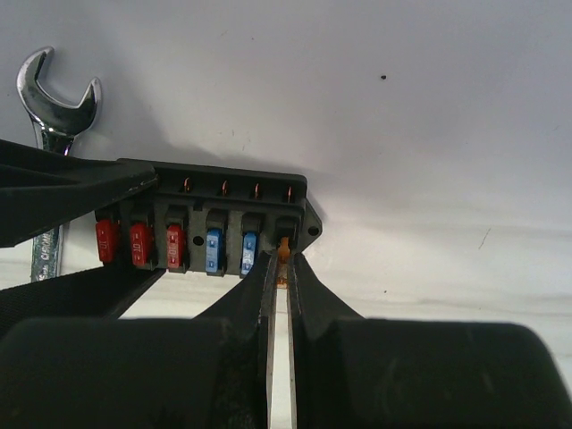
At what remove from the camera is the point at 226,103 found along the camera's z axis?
159 mm

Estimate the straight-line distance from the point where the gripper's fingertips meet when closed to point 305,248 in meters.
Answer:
0.037

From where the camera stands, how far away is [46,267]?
0.647ft

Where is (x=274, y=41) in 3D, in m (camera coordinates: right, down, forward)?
(-0.006, -0.074, 0.146)

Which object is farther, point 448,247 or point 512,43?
point 448,247

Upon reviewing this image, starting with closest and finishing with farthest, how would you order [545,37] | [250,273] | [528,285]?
[250,273] → [545,37] → [528,285]

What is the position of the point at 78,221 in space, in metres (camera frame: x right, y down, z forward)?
(-0.114, 0.002, 0.189)

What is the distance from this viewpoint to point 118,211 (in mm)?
151

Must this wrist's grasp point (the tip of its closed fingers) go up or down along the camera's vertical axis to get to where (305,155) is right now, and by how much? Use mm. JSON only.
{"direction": "up", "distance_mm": 48}

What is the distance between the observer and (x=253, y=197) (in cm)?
15.9

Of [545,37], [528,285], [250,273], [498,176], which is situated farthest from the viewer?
[528,285]

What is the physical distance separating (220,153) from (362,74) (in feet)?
0.243

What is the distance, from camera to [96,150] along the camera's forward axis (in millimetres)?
170

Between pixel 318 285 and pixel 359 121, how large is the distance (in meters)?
0.089

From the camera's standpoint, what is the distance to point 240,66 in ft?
0.497

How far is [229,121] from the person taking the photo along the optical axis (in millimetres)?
162

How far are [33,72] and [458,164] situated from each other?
0.650ft

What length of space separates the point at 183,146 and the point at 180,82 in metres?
0.029

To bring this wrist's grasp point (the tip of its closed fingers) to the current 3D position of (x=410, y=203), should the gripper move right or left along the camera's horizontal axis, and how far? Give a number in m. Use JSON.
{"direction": "right", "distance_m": 0.068}

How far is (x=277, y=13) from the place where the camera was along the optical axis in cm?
14.2

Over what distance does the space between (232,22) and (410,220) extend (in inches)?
4.94

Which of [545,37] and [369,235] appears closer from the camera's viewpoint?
[545,37]

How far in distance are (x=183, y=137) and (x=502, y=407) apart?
162mm

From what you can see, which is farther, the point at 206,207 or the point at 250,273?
the point at 206,207

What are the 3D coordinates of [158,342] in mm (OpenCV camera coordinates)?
(-12, 12, 32)

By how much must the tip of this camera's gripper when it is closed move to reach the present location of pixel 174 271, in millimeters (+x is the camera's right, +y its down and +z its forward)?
(-46, 7, 11)

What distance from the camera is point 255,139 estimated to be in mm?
166
